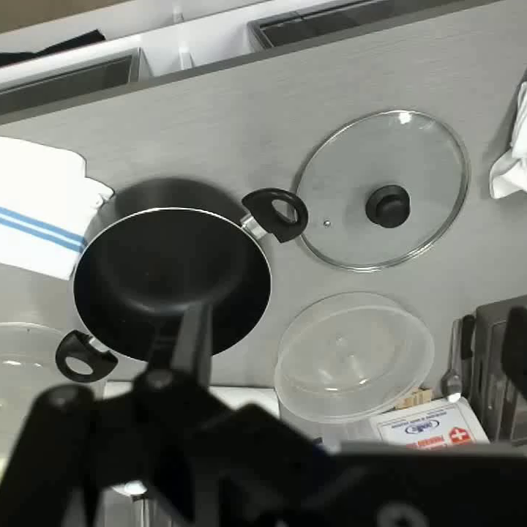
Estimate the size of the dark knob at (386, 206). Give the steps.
Physical span ≈ 5.8 cm
Edge pixels: (366, 206), (410, 206)
Span in pixels = 410 − 366 = 44 px
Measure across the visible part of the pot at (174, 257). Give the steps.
Physical span ≈ 24.8 cm
Edge pixels: (73, 274), (269, 294)
Span in pixels = √((269 − 73)² + (294 − 274)²) = 197 px
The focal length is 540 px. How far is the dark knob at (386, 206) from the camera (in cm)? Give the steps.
Depth = focal length × physical span ÷ span in pixels = 540 × 5.8 ÷ 44 = 71.2 cm
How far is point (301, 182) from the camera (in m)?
0.72
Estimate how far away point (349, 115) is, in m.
0.67
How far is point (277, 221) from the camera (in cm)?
62.4
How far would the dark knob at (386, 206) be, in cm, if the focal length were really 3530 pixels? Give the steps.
Depth = focal length × physical span ÷ span in pixels = 3530 × 5.8 ÷ 44 = 465.3 cm
